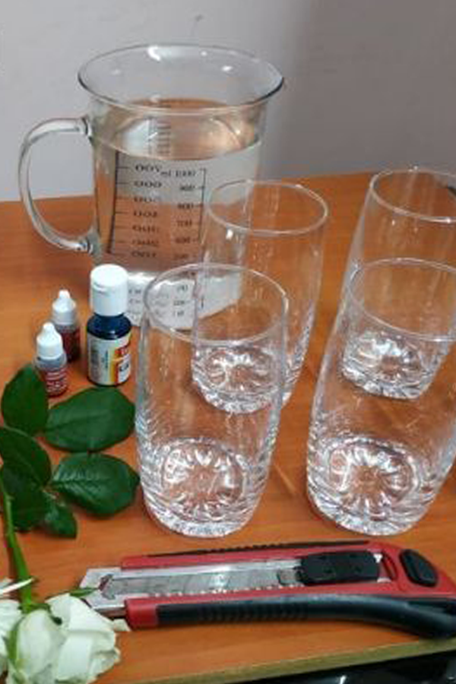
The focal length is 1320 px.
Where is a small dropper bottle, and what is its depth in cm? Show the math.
Location: (52, 360)
Edges: (45, 323), (57, 396)
Apparent size = sqrt((57 - 45)^2 + (396 - 323)^2) = 74 px
True size ≈ 4.1 cm
Distance = focal length * true size / apparent size = 1320 * 4.1 / 74 = 73.1 cm
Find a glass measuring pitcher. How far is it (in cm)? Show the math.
Location: (158, 150)
Edges: (92, 254), (224, 49)
Apparent size = sqrt((224 - 92)^2 + (254 - 49)^2) = 244 px
True size ≈ 14.4 cm
Distance = focal length * true size / apparent size = 1320 * 14.4 / 244 = 77.9 cm
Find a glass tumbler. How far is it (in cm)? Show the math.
Location: (177, 410)
Edges: (197, 535), (216, 266)
Apparent size = sqrt((216 - 197)^2 + (535 - 266)^2) = 270 px
True size ≈ 14.3 cm
Distance = focal length * true size / apparent size = 1320 * 14.3 / 270 = 69.9 cm
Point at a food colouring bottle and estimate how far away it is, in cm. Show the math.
Location: (108, 326)
Edges: (108, 384), (109, 264)
Apparent size = sqrt((109 - 108)^2 + (384 - 264)^2) = 120 px
True size ≈ 6.7 cm
Distance = focal length * true size / apparent size = 1320 * 6.7 / 120 = 73.7 cm
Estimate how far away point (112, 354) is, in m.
0.748
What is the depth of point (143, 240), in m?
0.791
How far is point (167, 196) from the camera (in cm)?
76.8
